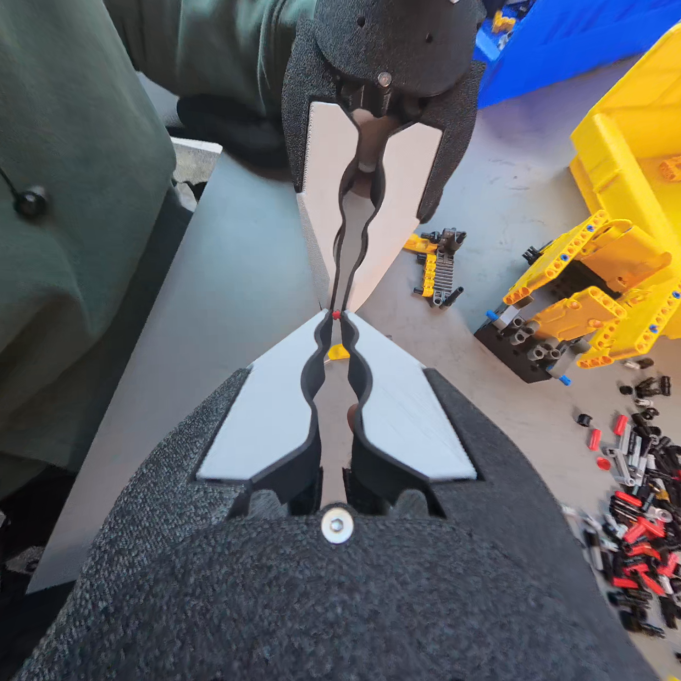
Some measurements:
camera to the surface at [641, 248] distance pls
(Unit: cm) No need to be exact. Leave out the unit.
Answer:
19
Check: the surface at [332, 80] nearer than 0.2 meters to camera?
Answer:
yep
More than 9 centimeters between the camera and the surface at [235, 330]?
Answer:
yep
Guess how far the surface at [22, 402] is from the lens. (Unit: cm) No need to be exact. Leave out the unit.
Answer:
17
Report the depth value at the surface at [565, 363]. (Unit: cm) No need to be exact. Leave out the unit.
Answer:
20
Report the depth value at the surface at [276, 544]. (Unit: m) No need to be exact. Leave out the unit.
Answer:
0.05
